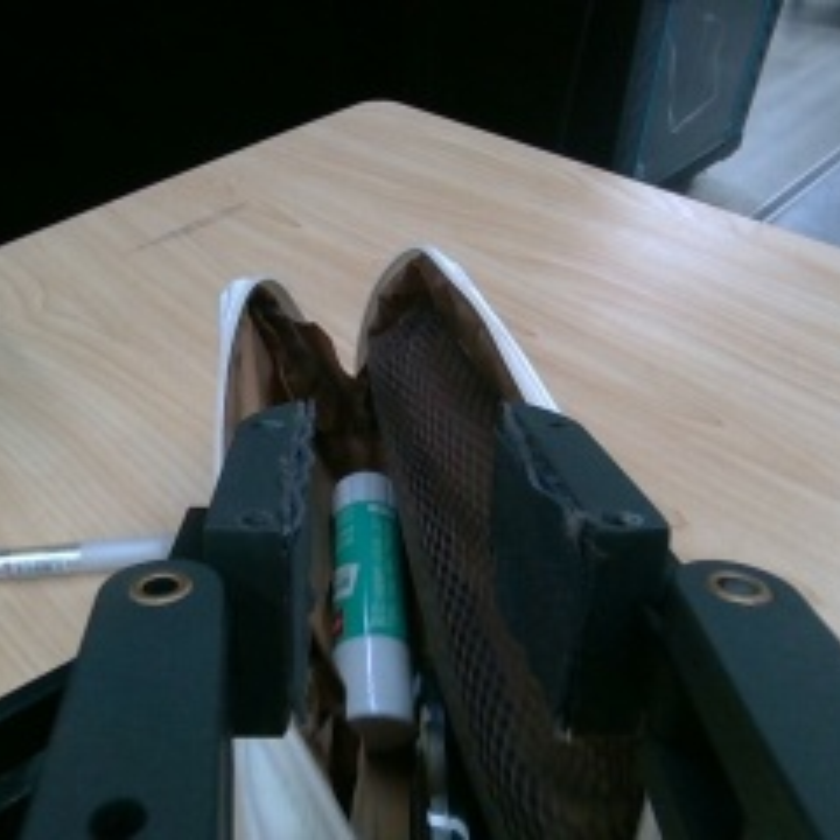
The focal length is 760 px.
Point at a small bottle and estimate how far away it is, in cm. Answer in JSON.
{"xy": [372, 649], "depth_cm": 23.1}
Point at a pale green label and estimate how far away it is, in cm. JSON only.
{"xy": [365, 537], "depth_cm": 26.3}
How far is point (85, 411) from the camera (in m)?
0.363
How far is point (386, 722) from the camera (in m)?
0.218
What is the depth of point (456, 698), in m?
0.191
